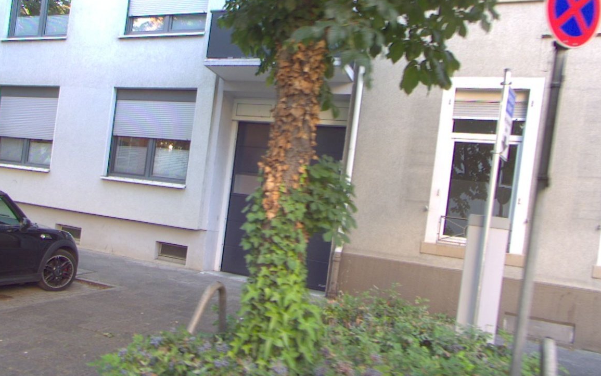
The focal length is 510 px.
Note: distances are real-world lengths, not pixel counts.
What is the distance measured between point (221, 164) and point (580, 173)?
6170 mm

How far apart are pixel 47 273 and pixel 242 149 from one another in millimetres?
4788

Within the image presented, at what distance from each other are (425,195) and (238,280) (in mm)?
3702

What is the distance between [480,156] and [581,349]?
8.52 metres

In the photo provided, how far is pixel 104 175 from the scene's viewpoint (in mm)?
10901

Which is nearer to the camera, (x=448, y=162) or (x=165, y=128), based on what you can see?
(x=448, y=162)

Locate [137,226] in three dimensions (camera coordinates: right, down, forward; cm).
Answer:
(-348, 79, 1063)

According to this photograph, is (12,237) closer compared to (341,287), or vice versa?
(12,237)

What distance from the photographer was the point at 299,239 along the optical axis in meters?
3.28

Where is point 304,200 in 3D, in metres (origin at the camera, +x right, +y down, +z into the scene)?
(0.02, 0.08, 3.27)

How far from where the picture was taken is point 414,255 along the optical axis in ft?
28.6

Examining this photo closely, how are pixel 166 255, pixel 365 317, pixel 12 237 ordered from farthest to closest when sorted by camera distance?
pixel 166 255
pixel 12 237
pixel 365 317

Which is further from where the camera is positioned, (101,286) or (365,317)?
(101,286)

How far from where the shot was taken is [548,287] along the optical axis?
26.2 ft

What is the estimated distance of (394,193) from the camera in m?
8.89

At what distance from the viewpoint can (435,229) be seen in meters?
8.66

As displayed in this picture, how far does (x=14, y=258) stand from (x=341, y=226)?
506 centimetres

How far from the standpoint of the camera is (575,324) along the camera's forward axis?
25.5 ft

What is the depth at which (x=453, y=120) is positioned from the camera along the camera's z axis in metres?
8.80

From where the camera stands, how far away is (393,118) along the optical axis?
9037 millimetres

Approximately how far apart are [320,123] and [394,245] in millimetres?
5812

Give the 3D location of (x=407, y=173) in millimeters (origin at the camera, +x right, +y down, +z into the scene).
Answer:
(1760, -230, 8859)

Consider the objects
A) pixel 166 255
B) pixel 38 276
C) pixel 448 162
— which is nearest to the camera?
pixel 38 276
